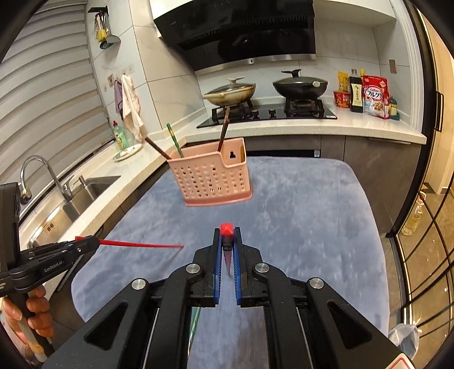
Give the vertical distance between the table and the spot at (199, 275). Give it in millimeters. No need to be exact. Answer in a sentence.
The spot at (199, 275) is 225 millimetres above the table.
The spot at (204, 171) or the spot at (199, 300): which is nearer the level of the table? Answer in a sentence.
The one that's lower is the spot at (204, 171).
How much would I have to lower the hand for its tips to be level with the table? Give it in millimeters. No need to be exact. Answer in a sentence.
The tool tip's height over the table is 190 millimetres.
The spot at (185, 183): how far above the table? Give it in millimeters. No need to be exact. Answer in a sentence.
Measured up from the table, the spot at (185, 183) is at 73 millimetres.
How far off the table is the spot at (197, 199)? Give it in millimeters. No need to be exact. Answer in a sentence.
Measured up from the table, the spot at (197, 199) is at 19 millimetres.
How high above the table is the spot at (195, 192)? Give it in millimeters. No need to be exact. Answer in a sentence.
Relative to the table, the height of the spot at (195, 192) is 43 millimetres.
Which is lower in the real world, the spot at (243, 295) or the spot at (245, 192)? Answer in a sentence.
Of the spot at (243, 295) and the spot at (245, 192), the spot at (245, 192) is lower.
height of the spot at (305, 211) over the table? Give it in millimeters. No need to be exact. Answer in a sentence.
Measured up from the table, the spot at (305, 211) is at 0 millimetres.
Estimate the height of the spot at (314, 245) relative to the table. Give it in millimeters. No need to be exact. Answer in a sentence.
Measured up from the table, the spot at (314, 245) is at 0 millimetres.
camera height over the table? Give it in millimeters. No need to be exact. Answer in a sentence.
The lens's height over the table is 294 millimetres.
